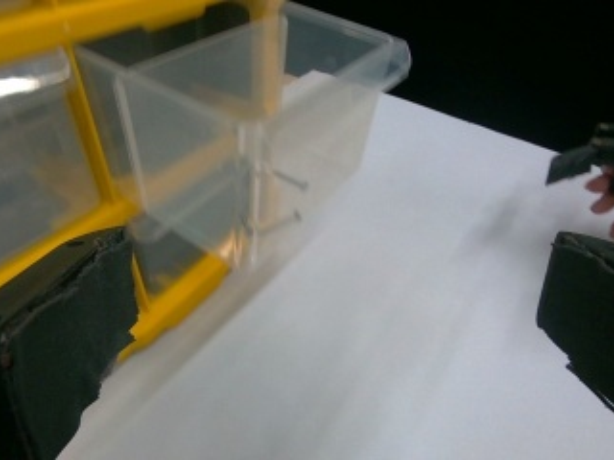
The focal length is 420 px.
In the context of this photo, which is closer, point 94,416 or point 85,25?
point 85,25

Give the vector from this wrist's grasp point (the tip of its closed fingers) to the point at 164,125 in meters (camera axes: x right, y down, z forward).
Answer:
(-0.063, -0.048, 0.047)

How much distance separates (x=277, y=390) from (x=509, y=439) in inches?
5.99

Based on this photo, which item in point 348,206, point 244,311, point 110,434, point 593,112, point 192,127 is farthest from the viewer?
point 593,112

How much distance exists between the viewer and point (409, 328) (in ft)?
1.05

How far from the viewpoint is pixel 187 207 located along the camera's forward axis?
0.617 feet

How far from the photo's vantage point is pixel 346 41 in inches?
8.79

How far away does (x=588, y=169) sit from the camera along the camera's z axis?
13.36 inches

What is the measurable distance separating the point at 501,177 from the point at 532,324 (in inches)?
7.85

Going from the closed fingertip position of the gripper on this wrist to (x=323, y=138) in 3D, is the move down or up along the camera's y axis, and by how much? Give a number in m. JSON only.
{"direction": "up", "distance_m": 0.048}

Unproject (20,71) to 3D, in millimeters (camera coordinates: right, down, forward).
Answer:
(-105, -58, 149)

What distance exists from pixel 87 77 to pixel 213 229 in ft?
0.27

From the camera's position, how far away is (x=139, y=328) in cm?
27.3

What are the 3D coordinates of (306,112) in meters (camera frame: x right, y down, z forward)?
(0.000, -0.045, 0.158)

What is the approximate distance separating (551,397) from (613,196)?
183 mm

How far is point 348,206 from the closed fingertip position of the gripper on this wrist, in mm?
308

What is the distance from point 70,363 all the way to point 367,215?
358mm

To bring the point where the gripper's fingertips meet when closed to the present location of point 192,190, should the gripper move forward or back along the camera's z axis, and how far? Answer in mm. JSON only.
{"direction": "forward", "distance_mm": 64}

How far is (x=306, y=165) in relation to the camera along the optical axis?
18.5cm

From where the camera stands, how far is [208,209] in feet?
0.59

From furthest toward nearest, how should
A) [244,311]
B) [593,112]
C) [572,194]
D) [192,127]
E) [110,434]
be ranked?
[593,112], [572,194], [244,311], [110,434], [192,127]

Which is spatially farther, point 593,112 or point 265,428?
point 593,112

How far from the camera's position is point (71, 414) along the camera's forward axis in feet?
0.23

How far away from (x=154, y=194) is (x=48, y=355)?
14.2 cm

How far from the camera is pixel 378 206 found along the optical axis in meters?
0.42

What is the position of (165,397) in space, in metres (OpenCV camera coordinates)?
(-0.091, 0.108, 0.265)
